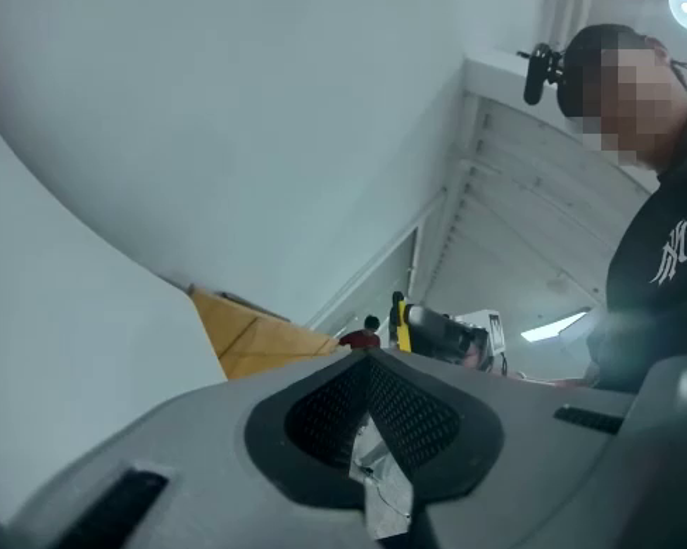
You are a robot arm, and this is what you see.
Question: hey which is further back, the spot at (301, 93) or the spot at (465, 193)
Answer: The spot at (465, 193).

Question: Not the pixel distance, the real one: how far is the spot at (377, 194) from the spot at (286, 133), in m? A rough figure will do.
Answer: Roughly 0.70 metres.

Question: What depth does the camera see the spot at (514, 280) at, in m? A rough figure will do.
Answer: Roughly 2.22 metres.

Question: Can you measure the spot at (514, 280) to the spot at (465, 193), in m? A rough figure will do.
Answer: Roughly 1.32 metres.

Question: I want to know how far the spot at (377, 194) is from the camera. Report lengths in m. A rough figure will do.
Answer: Roughly 1.14 metres.

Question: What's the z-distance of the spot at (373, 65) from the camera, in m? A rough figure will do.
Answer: Roughly 0.53 metres.

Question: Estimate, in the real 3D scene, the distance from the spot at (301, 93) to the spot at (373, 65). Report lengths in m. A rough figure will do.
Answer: Roughly 0.31 metres.

